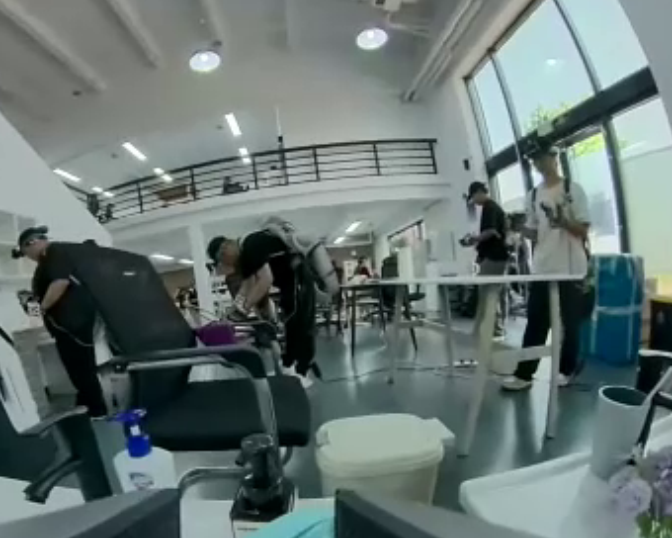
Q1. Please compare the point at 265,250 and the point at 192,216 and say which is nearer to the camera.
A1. The closer one is the point at 265,250.

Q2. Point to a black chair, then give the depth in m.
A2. 190,386, 0.92 meters

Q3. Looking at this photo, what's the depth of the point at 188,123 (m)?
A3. The point at 188,123 sits about 5.27 meters away.

